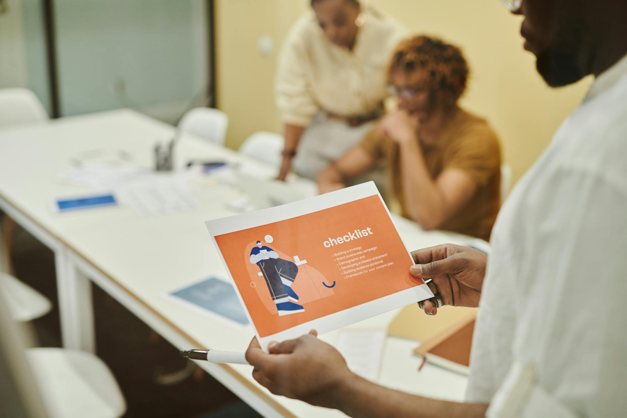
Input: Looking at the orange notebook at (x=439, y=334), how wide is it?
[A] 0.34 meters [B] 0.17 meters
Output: [B] 0.17 meters
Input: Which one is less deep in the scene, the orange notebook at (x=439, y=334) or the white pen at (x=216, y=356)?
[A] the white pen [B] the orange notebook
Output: [A] the white pen
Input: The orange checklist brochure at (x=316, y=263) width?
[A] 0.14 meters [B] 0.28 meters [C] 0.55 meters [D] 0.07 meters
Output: [B] 0.28 meters
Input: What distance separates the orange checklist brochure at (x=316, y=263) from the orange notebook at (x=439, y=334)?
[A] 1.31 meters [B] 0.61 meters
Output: [B] 0.61 meters
